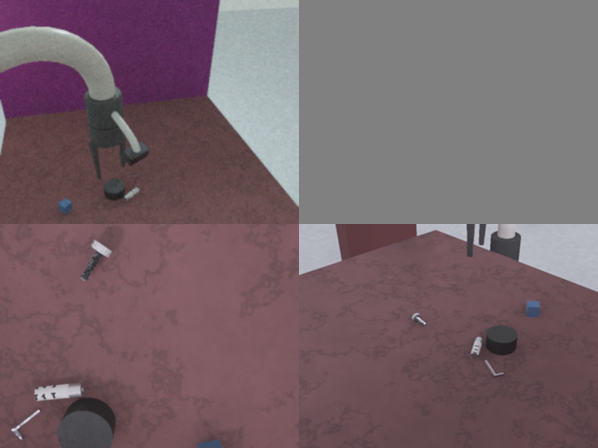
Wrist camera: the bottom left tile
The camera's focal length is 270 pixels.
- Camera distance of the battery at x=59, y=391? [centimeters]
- 28.0 centimeters
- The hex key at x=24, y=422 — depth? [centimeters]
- 30.0 centimeters
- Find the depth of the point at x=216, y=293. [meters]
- 0.270 meters
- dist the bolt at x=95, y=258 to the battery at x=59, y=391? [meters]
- 0.140 meters
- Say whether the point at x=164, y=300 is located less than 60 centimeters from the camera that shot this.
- yes
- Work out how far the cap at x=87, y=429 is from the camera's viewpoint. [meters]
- 0.275 meters
